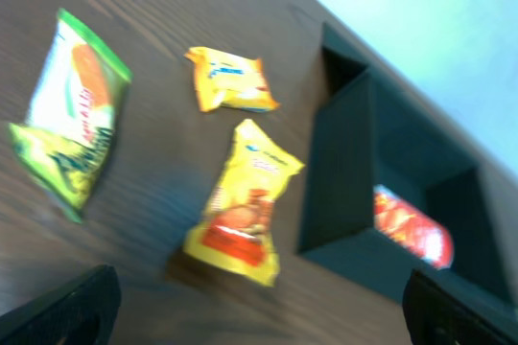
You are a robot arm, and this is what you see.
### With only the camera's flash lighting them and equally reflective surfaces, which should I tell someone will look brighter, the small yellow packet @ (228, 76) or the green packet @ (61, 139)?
the green packet

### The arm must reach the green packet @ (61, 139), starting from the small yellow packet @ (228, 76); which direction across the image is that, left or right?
left

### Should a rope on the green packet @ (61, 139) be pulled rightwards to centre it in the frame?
yes

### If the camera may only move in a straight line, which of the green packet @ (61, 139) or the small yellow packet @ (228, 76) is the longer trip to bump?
the small yellow packet

